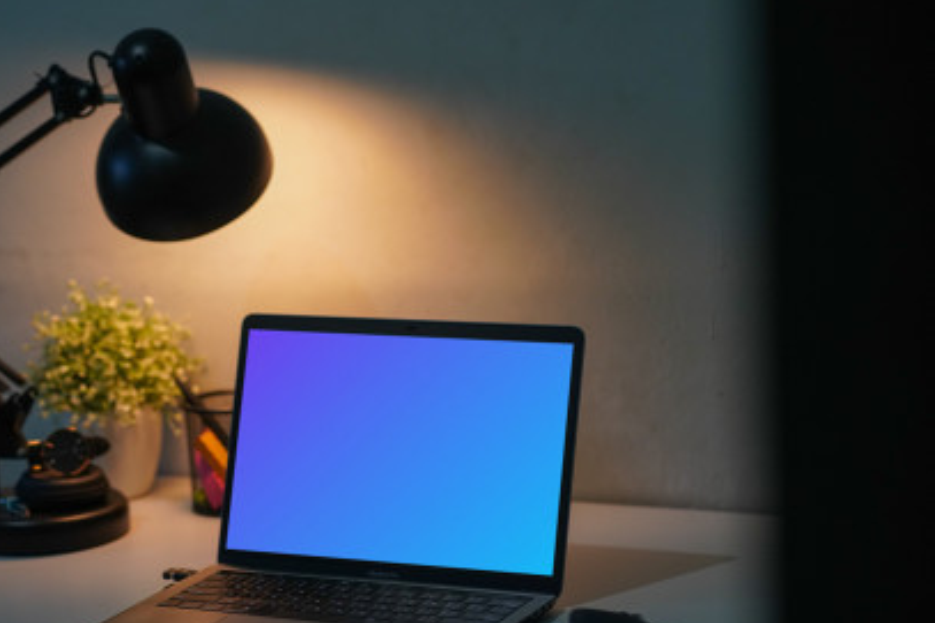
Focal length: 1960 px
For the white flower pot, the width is 0.08 meters.
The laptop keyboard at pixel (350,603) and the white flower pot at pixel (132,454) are 0.42 meters apart.
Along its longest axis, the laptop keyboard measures 0.27 meters.
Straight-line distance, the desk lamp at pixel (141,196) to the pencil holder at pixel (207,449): 0.27 meters.
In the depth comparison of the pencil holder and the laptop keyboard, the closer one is the laptop keyboard.
